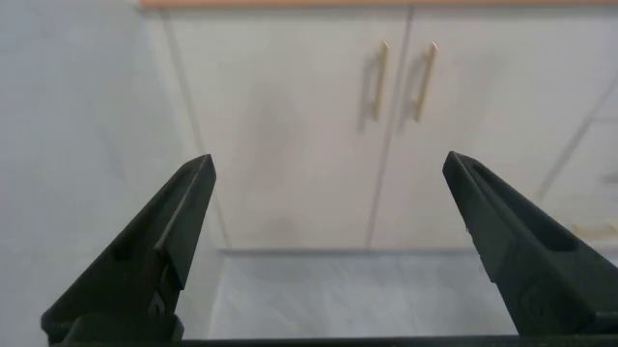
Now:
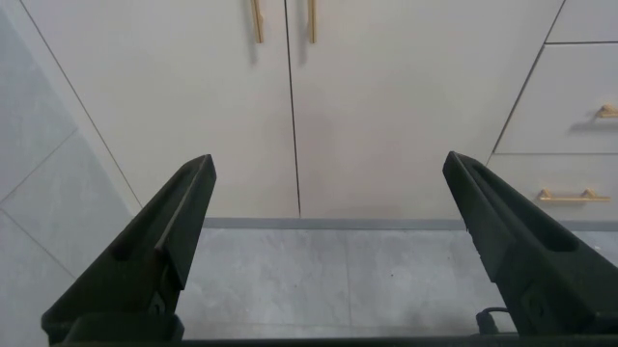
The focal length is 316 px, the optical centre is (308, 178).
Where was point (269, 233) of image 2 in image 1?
[331, 262]
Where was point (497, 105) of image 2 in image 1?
[548, 163]
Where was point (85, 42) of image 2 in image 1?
[226, 113]
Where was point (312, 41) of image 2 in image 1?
[416, 120]
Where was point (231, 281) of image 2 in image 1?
[307, 308]
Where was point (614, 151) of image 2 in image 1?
out of view
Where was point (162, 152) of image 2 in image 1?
[262, 197]
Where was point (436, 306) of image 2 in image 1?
[488, 324]
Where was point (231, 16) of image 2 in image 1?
[356, 98]
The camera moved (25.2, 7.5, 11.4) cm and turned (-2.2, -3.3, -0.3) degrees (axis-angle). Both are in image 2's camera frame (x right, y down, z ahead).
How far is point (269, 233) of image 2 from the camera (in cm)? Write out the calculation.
Match in image 1: (331, 262)
Lens distortion: small
With the camera's turn undone = (331, 262) rotated by (2.2, 3.3, 0.3) degrees = (349, 250)
Parallax in x = 349 - 269 = 80 px
Pixels from centre = 349 - 308 = 41 px
Depth = (focal length * move right - pixels from centre * move ahead) / parallax = (316 * 25.2 - 41 * 11.4) / 80 = (7963.2 - 467.4) / 80 = 7495.8 / 80 = 93.7 cm
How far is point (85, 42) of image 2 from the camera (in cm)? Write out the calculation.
Match in image 1: (226, 113)
Lens distortion: small
With the camera's turn undone = (226, 113) rotated by (2.2, 3.3, 0.3) degrees = (245, 101)
Parallax in x = 245 - 85 = 160 px
Pixels from centre = 245 - 308 = -63 px
Depth = (focal length * move right - pixels from centre * move ahead) / parallax = (316 * 25.2 - (-63) * 11.4) / 160 = (7963.2 - (-718.2)) / 160 = 8681.4 / 160 = 54.3 cm
